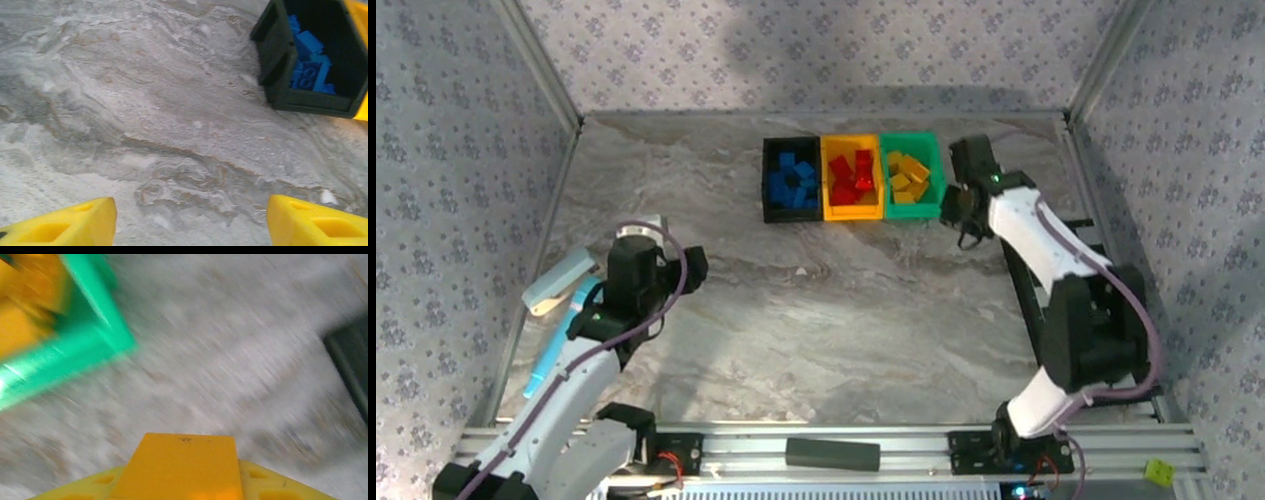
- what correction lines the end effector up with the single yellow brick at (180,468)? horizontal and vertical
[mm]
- right 1 mm and up 18 mm
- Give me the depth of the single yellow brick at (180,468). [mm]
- approx. 73 mm
